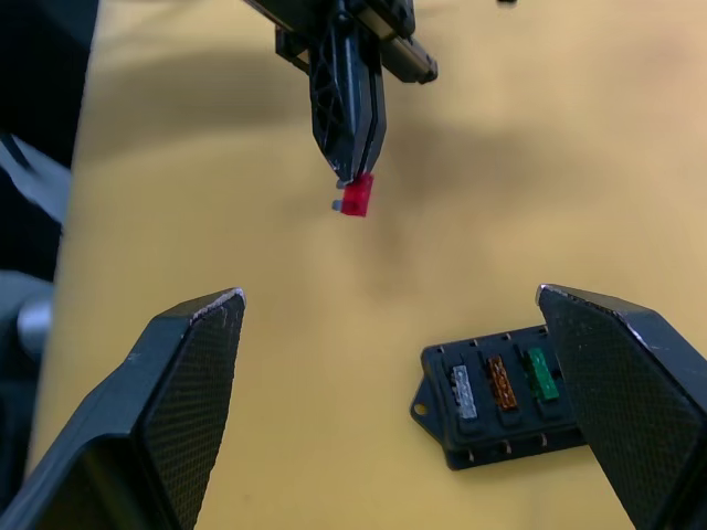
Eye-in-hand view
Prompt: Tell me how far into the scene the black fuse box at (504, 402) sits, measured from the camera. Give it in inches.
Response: 6.4 in

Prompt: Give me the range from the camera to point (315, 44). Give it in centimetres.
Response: 19.6 cm

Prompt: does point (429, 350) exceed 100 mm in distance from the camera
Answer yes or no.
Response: yes

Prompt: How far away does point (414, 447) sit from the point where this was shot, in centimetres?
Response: 18.1 cm

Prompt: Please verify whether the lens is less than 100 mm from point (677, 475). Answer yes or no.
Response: yes

